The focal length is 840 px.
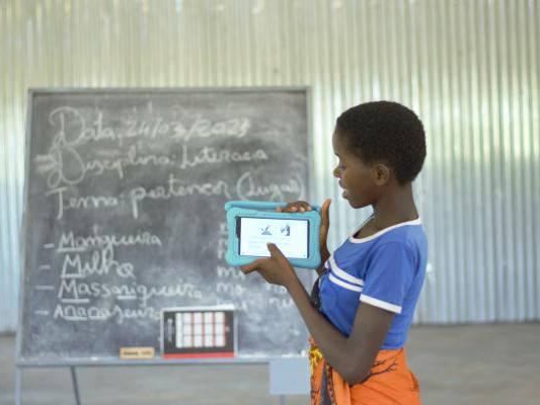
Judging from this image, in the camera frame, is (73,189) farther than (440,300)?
No

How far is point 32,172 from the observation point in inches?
135

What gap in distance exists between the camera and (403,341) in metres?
1.40

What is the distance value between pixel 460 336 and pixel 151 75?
306 centimetres

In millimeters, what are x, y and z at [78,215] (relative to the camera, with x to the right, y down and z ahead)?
(-770, 51, 3387)

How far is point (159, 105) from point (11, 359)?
2.93 metres

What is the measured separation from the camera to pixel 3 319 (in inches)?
257

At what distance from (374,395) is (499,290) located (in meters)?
5.54

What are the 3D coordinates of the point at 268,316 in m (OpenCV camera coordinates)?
(0.00, 0.44, 3.28)

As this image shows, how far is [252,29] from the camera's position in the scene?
6581 millimetres

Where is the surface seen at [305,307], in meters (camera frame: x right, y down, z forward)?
(0.06, 0.17, 1.37)

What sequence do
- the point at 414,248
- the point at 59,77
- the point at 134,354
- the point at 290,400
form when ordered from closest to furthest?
the point at 414,248, the point at 134,354, the point at 290,400, the point at 59,77

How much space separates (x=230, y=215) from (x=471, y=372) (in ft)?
12.6

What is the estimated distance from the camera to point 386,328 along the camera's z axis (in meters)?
1.31

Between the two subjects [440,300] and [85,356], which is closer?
[85,356]

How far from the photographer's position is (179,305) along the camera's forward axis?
3.31 metres

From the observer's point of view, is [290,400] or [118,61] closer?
[290,400]

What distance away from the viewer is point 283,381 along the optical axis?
3.22 m

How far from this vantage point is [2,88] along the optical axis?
21.4 feet

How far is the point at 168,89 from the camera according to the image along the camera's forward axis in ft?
11.4

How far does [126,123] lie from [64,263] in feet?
2.04

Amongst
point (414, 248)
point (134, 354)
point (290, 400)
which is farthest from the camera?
point (290, 400)

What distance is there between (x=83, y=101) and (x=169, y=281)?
2.72 feet
